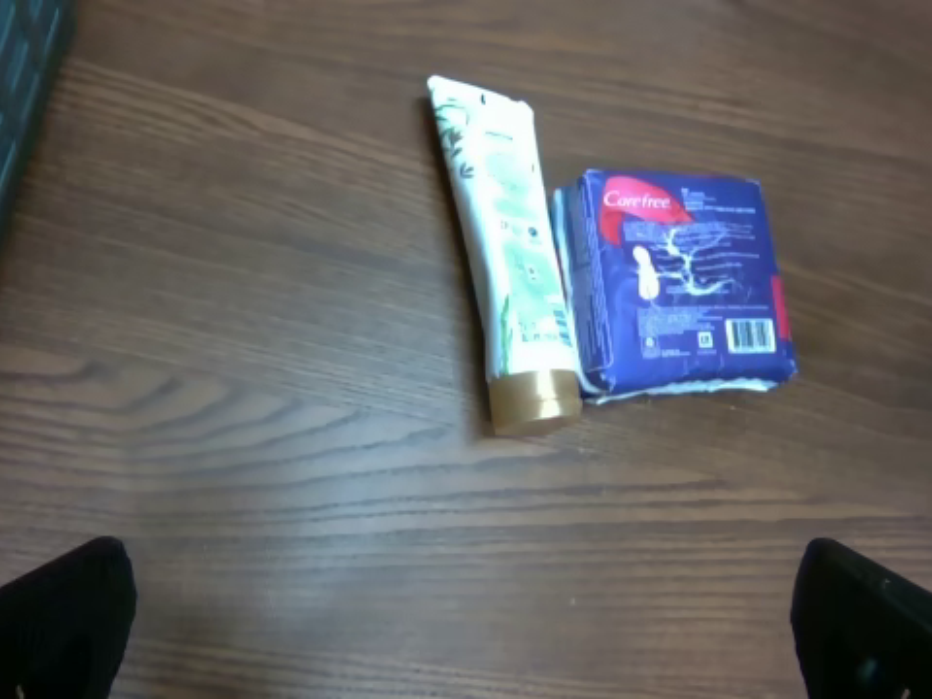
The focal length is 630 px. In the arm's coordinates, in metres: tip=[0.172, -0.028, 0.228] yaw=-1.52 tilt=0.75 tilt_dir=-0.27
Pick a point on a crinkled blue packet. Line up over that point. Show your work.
Crinkled blue packet: pixel (672, 284)
Spot straight below the gripper: (315, 530)
Gap right in the image ~ 0.177 m
Gap up in the image ~ 0.131 m
Image right, in the arm's axes = (cos(yaw), sin(yaw)) = (cos(-1.52), sin(-1.52)) = (0.051, -0.999)
Image up, in the arm's axes = (-sin(yaw), cos(yaw)) = (0.999, 0.051)
Move = gap right * image right + gap up * image up = 0.177 * (0.051, -0.999) + 0.131 * (0.999, 0.051) = (0.140, -0.170) m
Goal = tip + move = (0.172, -0.028) + (0.140, -0.170) = (0.312, -0.198) m
Length of the move = sqrt(0.140**2 + (-0.170)**2) = 0.220 m
Already lined up (within 0.02 m)? 0.220 >= 0.02, so no
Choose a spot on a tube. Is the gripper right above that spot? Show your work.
Tube: pixel (486, 134)
Spot straight below the gripper: (315, 530)
Gap right in the image ~ 0.079 m
Gap up in the image ~ 0.221 m
Image right, in the arm's axes = (cos(yaw), sin(yaw)) = (cos(-1.52), sin(-1.52)) = (0.051, -0.999)
Image up, in the arm's axes = (-sin(yaw), cos(yaw)) = (0.999, 0.051)
Move = gap right * image right + gap up * image up = 0.079 * (0.051, -0.999) + 0.221 * (0.999, 0.051) = (0.225, -0.068) m
Goal = tip + move = (0.172, -0.028) + (0.225, -0.068) = (0.397, -0.096) m
Length of the move = sqrt(0.225**2 + (-0.068)**2) = 0.235 m
Lined up (within 0.02 m)? 0.235 >= 0.02, so no
